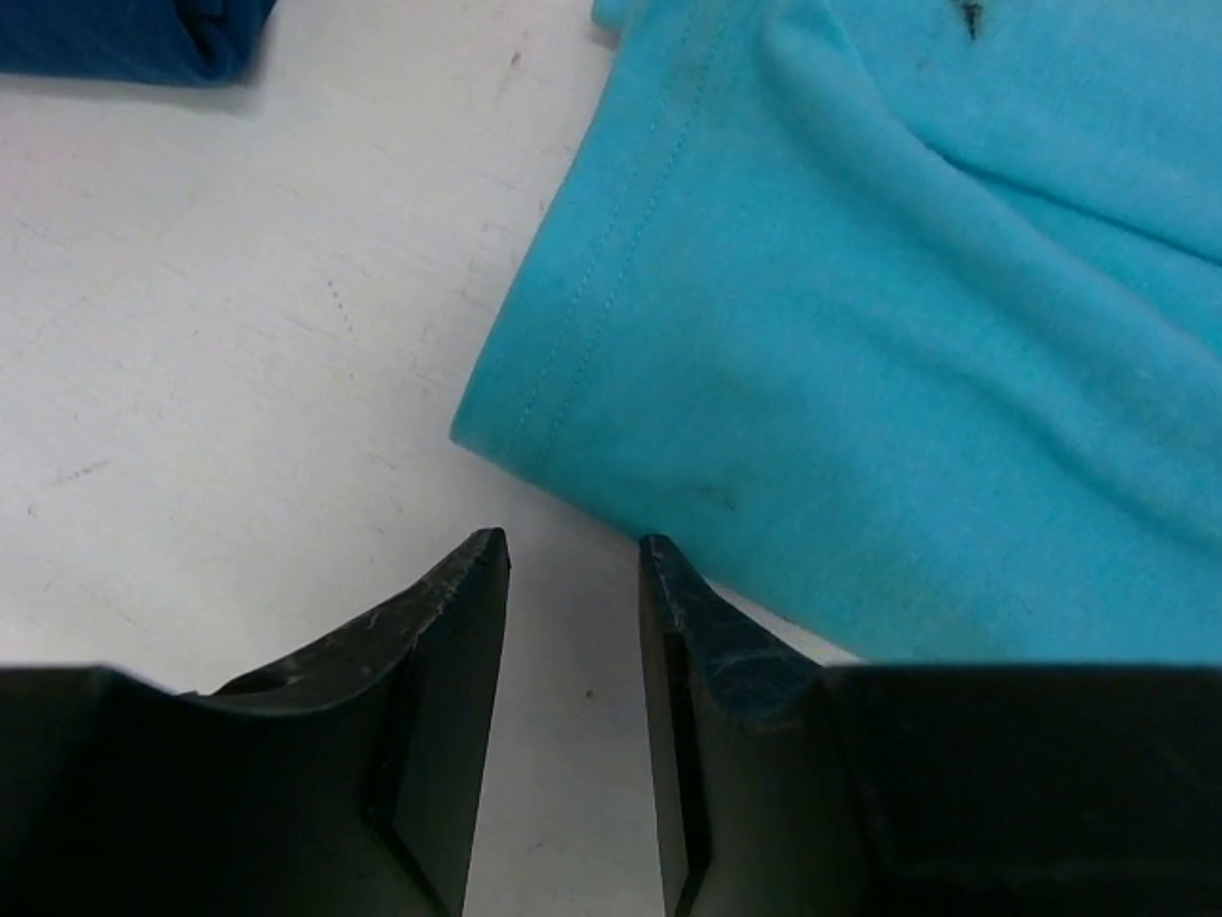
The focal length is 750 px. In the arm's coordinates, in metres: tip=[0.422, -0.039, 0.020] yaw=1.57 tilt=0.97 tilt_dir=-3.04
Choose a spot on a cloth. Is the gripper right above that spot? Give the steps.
Cloth: pixel (860, 323)
Where the gripper would land: (575, 549)
Gap right in the picture ≈ 0.057 m
Gap up in the picture ≈ 0.042 m
Picture right, in the arm's axes = (cos(yaw), sin(yaw)) = (cos(1.57), sin(1.57)) = (0.001, 1.000)
Picture up, in the arm's axes = (-sin(yaw), cos(yaw)) = (-1.000, 0.001)
Move = gap right · picture right + gap up · picture up = 0.057 · (0.001, 1.000) + 0.042 · (-1.000, 0.001) = (-0.042, 0.057) m
Target = tip + move = (0.422, -0.039) + (-0.042, 0.057) = (0.380, 0.018) m
Length of the move = √((-0.042)² + 0.057²) = 0.071 m
Lined up (within 0.02 m)? 0.071 ≥ 0.02, so no
